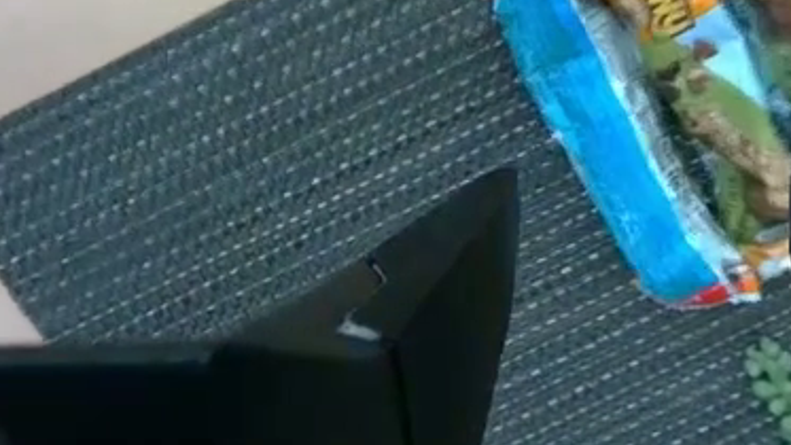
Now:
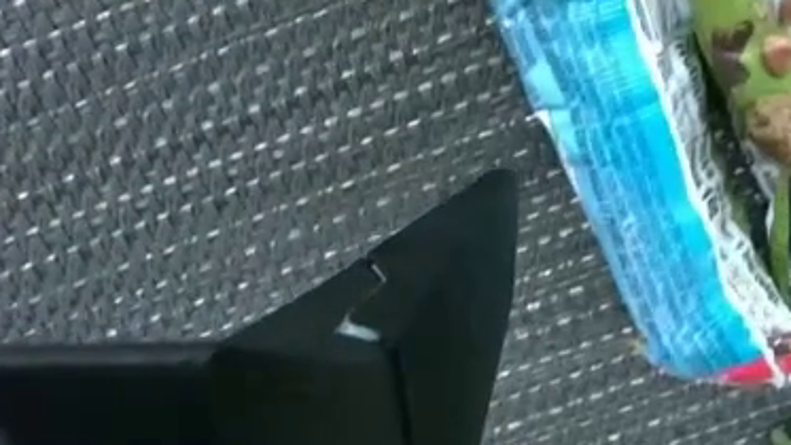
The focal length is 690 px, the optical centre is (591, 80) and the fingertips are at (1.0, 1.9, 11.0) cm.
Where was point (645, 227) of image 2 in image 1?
[629, 200]
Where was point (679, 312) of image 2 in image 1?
[662, 260]
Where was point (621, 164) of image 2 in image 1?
[608, 159]
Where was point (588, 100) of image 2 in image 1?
[585, 122]
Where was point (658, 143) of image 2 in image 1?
[629, 143]
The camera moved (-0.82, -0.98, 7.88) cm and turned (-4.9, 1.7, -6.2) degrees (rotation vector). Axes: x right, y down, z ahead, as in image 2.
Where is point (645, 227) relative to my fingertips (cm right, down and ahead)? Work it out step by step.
Match in image 1: (629, 200)
Lens distortion: small
With the camera's turn undone = (629, 200) rotated by (4.9, -1.7, 6.2) degrees = (598, 142)
Shift in y = 142 - 227 = -85 px
Pixels from centre = 142 - 80 = 62 px
Depth = (focal length * move down - pixels from centre * move ahead) / shift = (690 * (-0.98) - 62 * 7.88) / (-85) = (-676.2 - 488.56) / (-85) = -1164.76 / (-85) = 13.7 cm
Right of the camera = (x - centre x) * depth / focal length = (645 - 591) * 13.7 / 690 = 1.1 cm
Down from the camera = (y - centre y) * depth / focal length = (227 - 80) * 13.7 / 690 = 2.9 cm
Offset = (right, down, depth) - fingertips = (1.1, 2.9, 13.7) - (1.0, 1.9, 11.0) = (0.1, 1.0, 2.7) cm
Would the fingertips close on that exact spot? no
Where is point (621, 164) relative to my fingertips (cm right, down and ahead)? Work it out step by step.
Match in image 1: (608, 159)
Lens distortion: small
With the camera's turn undone = (608, 159) rotated by (4.9, -1.7, 6.2) degrees = (582, 100)
Shift in y = 100 - 164 = -64 px
Pixels from centre = 100 - 80 = 20 px
Depth = (focal length * move down - pixels from centre * move ahead) / shift = (690 * (-0.98) - 20 * 7.88) / (-64) = (-676.2 - 157.6) / (-64) = -833.8 / (-64) = 13.0 cm
Right of the camera = (x - centre x) * depth / focal length = (621 - 591) * 13.0 / 690 = 0.6 cm
Down from the camera = (y - centre y) * depth / focal length = (164 - 80) * 13.0 / 690 = 1.6 cm
Offset = (right, down, depth) - fingertips = (0.6, 1.6, 13.0) - (1.0, 1.9, 11.0) = (-0.4, -0.3, 2.0) cm
Would the fingertips close on that exact spot? no
